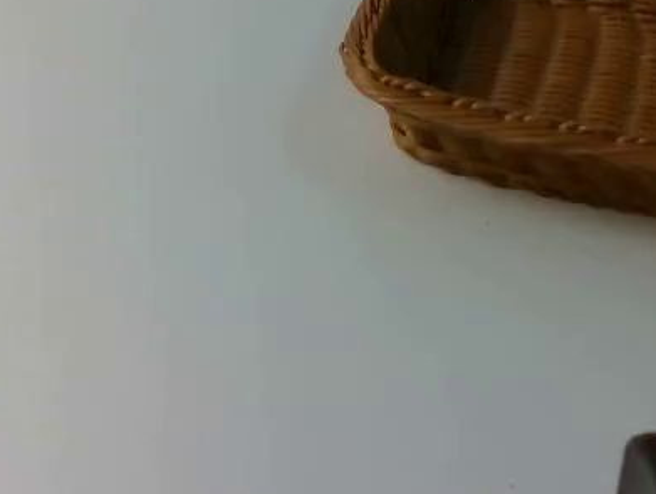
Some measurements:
camera-to-spot at pixel (227, 21) minus camera-to-spot at pixel (423, 225)?

Depth difference is 10.8 cm.

How much is the distance from the spot at pixel (566, 135) to the wicker basket at (606, 56)?

The distance is about 14.0 cm.

closer one? the spot at pixel (101, 358) / the spot at pixel (195, 148)

Closer: the spot at pixel (101, 358)

I'm trying to figure out how much farther back the wicker basket at (606, 56) is than the spot at pixel (561, 313). Any idea?

About 10.2 cm further away.

The spot at pixel (613, 252) — depth?

That's 50.4 cm.

